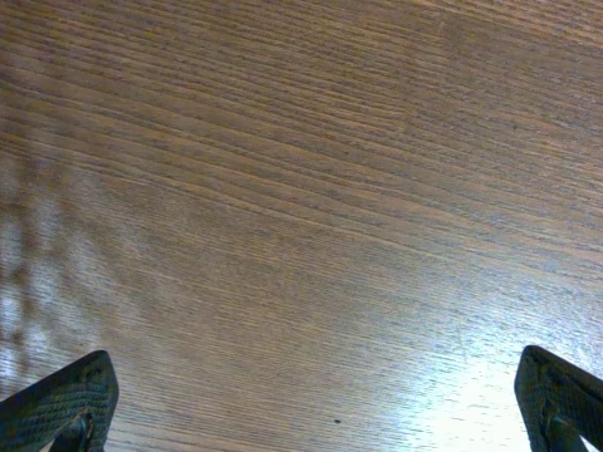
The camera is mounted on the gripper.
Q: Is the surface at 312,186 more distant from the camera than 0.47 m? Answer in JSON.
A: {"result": false}
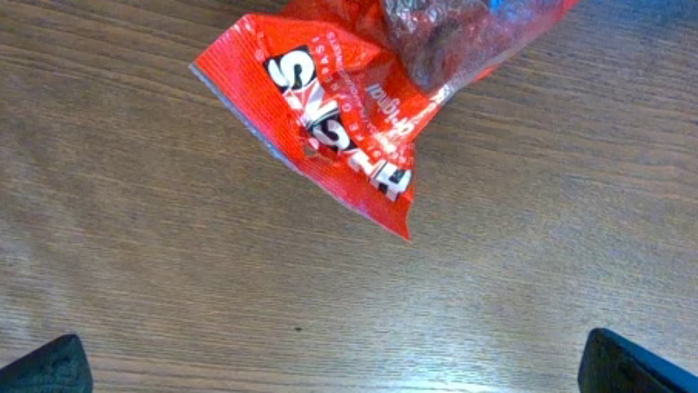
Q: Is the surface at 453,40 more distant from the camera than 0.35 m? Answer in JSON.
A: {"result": false}
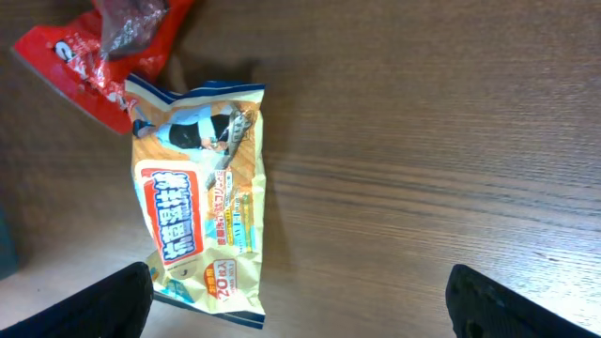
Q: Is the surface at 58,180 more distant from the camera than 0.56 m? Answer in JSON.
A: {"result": false}
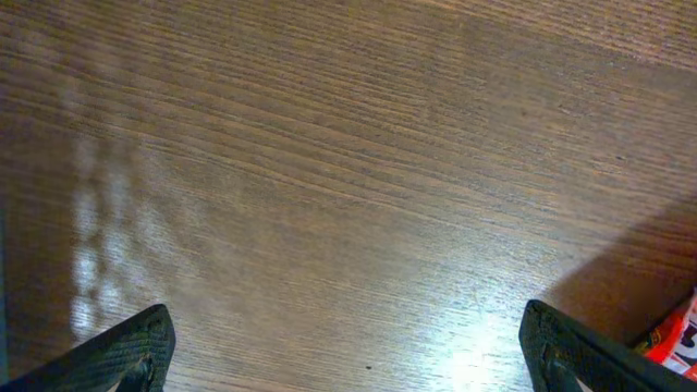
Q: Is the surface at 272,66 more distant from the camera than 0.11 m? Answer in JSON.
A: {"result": true}
